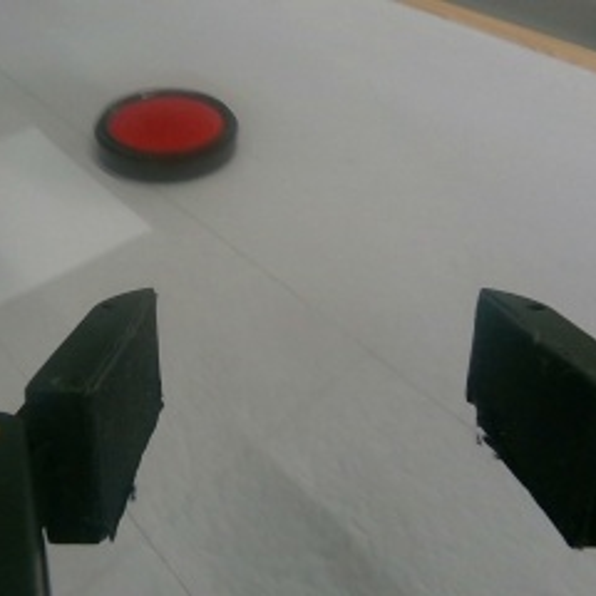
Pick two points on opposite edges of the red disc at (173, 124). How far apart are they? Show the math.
Actual size ≈ 5.6 cm
Endpoints: (108, 124), (224, 124)
Size in pixels = 224 − 108 = 116 px
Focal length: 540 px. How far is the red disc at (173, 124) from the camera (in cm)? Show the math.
Depth = focal length × actual size ÷ size in pixels = 540 × 5.6 ÷ 116 = 26.1 cm
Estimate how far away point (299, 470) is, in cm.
15.4
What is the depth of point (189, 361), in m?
0.179
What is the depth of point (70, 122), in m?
0.281
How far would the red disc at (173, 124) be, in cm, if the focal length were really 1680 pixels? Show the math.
Depth = focal length × actual size ÷ size in pixels = 1680 × 5.6 ÷ 116 = 81.1 cm
